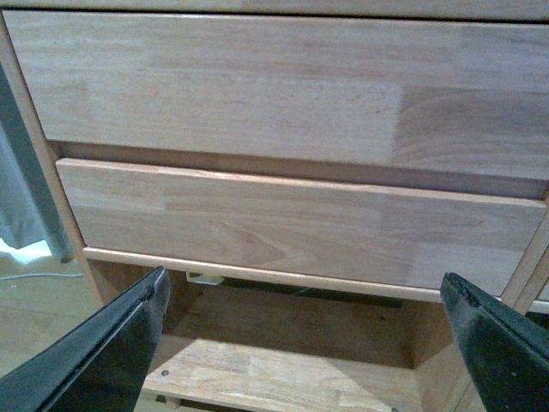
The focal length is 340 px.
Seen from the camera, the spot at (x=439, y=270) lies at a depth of 40.8 cm.
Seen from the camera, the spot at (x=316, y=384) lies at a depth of 64.0 cm.
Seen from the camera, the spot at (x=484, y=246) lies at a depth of 38.1 cm.
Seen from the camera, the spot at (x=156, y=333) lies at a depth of 9.2 cm.
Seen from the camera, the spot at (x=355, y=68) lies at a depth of 30.2 cm.
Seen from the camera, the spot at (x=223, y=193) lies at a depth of 39.3 cm.
